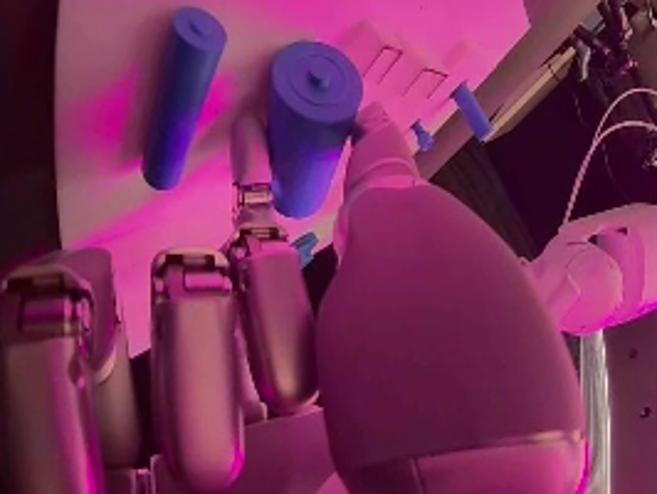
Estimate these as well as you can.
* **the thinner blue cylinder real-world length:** 4.9 cm.
